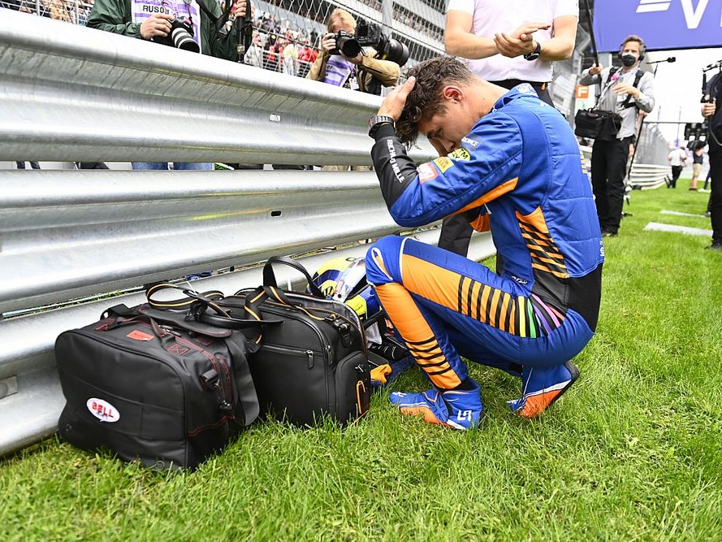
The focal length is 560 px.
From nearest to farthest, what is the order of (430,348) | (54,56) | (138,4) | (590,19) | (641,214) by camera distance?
(54,56)
(430,348)
(138,4)
(590,19)
(641,214)

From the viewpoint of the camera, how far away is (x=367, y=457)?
1.74 m

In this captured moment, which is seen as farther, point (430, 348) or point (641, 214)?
point (641, 214)

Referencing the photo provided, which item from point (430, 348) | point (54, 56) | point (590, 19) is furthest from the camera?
point (590, 19)

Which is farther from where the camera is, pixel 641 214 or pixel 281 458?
pixel 641 214

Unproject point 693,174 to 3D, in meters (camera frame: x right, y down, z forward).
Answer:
(12.70, -3.68, 21.26)

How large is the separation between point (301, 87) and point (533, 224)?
127 centimetres

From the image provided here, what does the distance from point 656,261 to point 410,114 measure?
404cm

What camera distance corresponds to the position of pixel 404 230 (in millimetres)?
3850

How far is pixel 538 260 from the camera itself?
197cm

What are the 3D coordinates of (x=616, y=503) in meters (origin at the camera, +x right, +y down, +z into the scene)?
(0.73, 0.67, 1.60)

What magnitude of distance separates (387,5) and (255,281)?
230cm

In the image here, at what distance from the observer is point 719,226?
598 centimetres

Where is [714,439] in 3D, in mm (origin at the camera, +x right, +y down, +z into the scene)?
(1235, 587, 1948)

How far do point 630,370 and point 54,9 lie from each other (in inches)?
131

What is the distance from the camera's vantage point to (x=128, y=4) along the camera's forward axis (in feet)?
9.35

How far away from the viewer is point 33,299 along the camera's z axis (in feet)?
5.53

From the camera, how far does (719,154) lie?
5842mm

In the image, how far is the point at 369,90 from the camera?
364cm

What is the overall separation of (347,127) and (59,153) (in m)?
1.63

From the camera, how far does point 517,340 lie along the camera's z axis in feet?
6.42

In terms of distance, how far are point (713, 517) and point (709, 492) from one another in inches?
5.5
